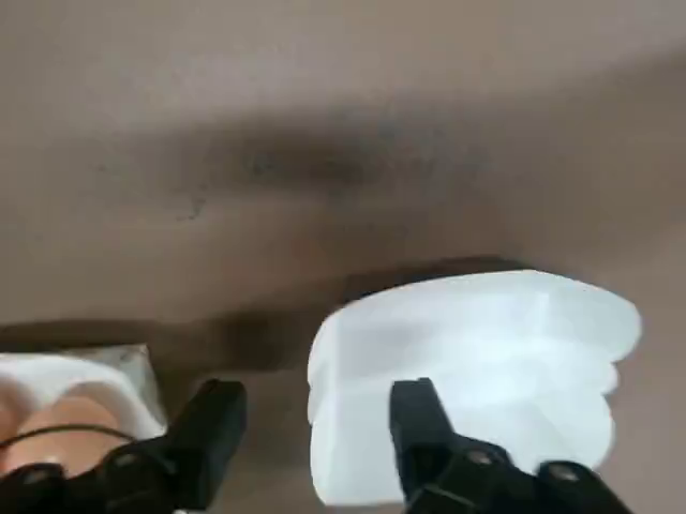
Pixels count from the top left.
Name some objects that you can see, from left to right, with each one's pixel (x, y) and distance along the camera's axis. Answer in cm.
white egg carton: [33, 382]; 18.9 cm
brown egg: [77, 452]; 17.6 cm

